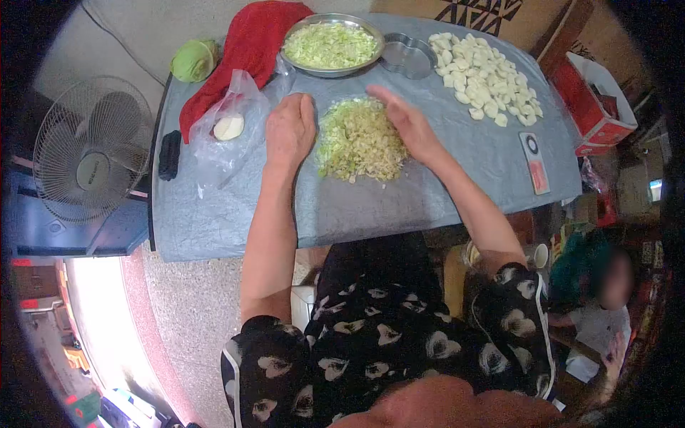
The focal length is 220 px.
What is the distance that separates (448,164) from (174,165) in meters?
0.518

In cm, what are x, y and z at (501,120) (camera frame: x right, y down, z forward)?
(37.4, -21.6, 38.2)

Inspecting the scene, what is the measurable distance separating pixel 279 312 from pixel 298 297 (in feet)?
1.233

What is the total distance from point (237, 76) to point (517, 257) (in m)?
0.526

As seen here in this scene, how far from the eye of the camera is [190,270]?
1.045 m

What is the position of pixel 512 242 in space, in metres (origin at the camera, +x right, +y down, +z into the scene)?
(0.289, 0.051, 0.290)

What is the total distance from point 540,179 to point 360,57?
50.5 centimetres

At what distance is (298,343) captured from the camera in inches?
10.29

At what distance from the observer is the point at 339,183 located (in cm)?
36.8

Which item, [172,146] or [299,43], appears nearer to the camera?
[299,43]

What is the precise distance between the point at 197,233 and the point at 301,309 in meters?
0.410

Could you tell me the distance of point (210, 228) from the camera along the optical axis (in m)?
0.353

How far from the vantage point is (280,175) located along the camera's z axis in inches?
11.99

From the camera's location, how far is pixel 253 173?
36.1 cm

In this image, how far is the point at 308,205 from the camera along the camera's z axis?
1.196 feet

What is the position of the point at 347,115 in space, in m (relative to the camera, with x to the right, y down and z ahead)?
(0.008, -0.163, 0.344)

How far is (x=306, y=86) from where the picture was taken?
382mm

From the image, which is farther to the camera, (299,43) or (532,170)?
(532,170)

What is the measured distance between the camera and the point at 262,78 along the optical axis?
13.99 inches

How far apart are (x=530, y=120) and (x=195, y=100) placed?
2.619 ft
